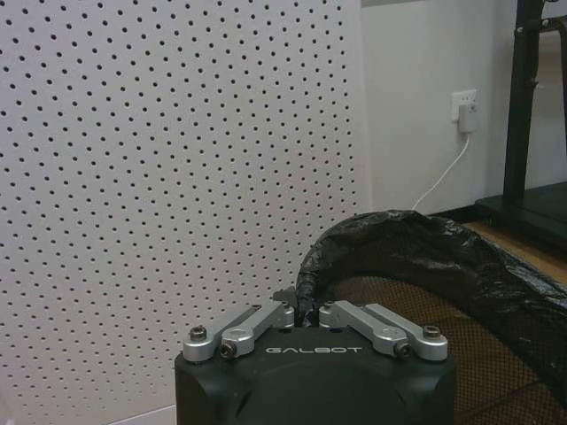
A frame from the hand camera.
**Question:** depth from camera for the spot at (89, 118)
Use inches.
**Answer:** 14.5

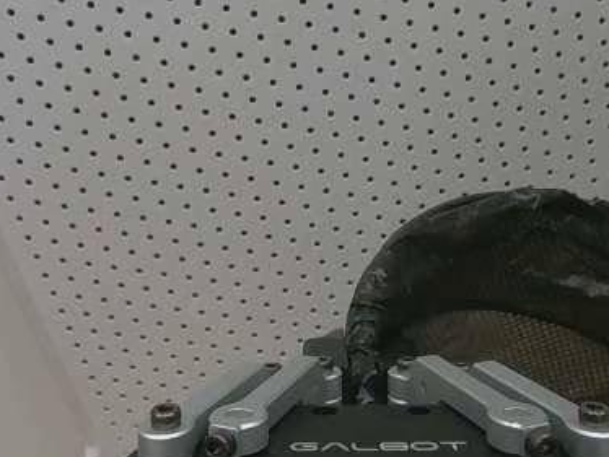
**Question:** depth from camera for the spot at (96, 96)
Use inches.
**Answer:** 17.0

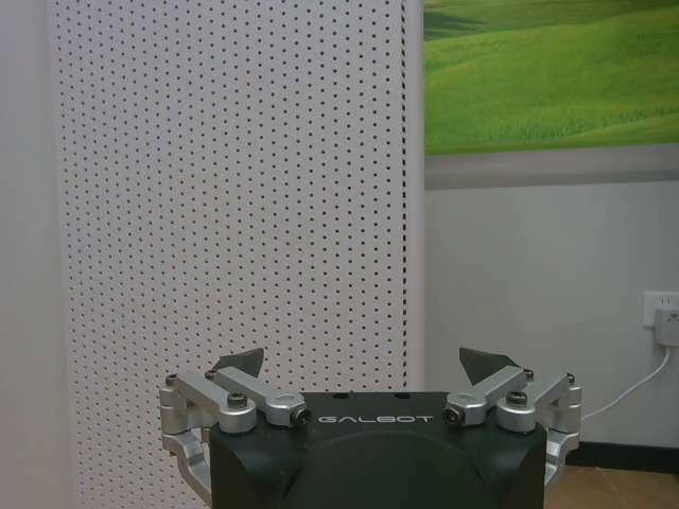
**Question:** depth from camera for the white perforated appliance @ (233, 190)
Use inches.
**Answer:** 22.5

